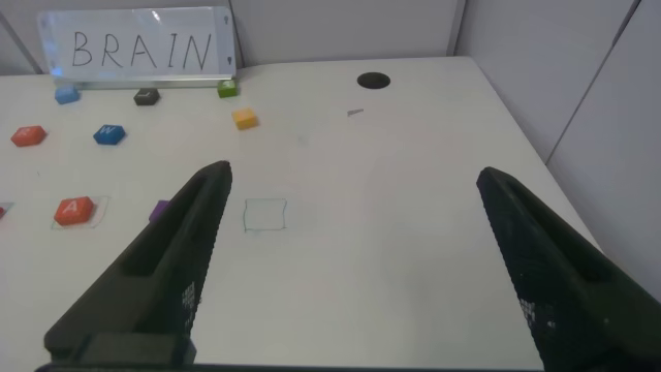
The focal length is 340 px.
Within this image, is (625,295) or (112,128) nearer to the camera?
(625,295)

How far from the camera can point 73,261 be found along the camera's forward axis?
1.176 ft

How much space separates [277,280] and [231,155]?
21.0 centimetres

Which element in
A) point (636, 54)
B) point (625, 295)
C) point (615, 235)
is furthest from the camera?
point (615, 235)

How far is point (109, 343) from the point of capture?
0.06 m

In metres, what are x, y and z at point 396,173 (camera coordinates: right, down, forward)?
(0.088, -0.022, 0.434)

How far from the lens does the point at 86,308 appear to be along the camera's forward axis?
68 millimetres

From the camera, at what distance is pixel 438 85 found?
0.58 meters

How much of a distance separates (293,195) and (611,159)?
0.35 m

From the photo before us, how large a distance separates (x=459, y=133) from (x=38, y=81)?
783mm

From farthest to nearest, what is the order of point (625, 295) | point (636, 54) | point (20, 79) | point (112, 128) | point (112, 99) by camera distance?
point (20, 79), point (112, 99), point (112, 128), point (636, 54), point (625, 295)

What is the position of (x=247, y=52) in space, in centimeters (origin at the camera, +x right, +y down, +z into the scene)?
(-15.4, -26.2, 63.6)

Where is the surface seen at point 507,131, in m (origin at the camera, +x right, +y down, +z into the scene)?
(0.260, -0.084, 0.484)

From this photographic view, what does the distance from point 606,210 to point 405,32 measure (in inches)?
17.38

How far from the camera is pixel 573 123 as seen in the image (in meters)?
0.41

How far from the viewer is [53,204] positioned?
0.42m

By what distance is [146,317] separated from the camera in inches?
2.69

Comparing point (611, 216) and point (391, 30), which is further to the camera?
point (391, 30)

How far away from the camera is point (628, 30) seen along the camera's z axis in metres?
0.33

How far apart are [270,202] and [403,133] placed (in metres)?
0.22

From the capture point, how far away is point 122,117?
545 mm

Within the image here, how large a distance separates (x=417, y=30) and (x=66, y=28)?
2.067 feet

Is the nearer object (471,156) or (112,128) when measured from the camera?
(471,156)
